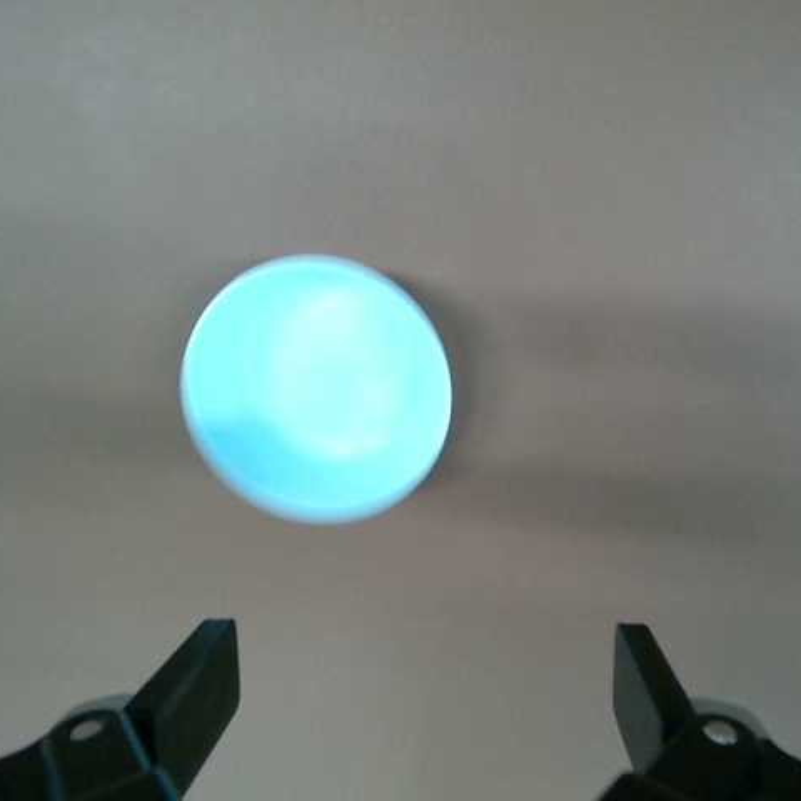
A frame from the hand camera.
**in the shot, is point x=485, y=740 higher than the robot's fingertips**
No

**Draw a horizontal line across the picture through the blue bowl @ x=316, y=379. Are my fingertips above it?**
No

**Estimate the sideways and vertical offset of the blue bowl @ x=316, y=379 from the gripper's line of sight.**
Left by 0.067 meters, up by 0.052 meters

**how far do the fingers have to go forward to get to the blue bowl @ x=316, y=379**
0.168 meters

